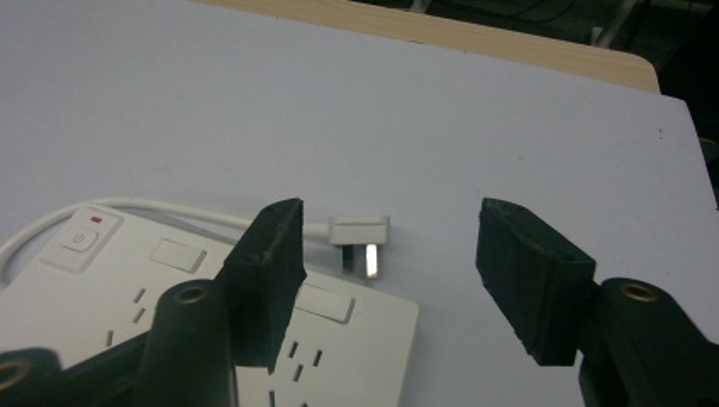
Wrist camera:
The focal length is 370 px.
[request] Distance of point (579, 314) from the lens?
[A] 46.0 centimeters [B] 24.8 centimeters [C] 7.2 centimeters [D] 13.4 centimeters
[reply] C
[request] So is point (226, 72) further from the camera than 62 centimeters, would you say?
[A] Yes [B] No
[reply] B
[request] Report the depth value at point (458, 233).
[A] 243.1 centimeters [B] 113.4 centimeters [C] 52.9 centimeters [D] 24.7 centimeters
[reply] D
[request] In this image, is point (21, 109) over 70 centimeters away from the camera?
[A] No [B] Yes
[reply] A
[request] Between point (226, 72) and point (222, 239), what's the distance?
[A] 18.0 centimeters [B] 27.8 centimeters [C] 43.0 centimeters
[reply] A
